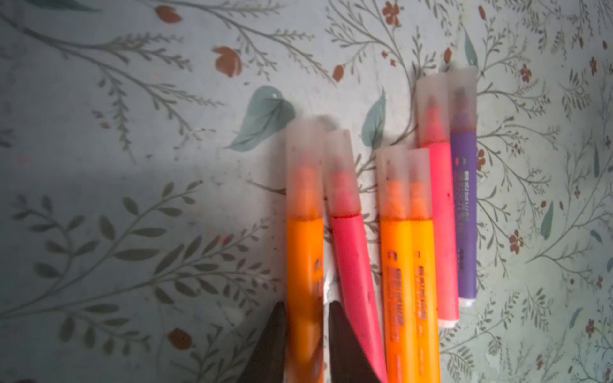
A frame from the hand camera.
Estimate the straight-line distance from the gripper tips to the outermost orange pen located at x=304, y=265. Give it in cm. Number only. 2.5
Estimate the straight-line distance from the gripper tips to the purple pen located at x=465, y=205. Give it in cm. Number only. 10.8
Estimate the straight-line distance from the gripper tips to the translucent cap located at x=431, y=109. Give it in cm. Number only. 11.8
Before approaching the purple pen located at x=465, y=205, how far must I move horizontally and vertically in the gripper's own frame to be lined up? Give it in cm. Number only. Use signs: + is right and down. 9.5, -2.4
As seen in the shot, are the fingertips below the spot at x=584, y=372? no
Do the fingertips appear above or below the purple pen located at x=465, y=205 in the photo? below
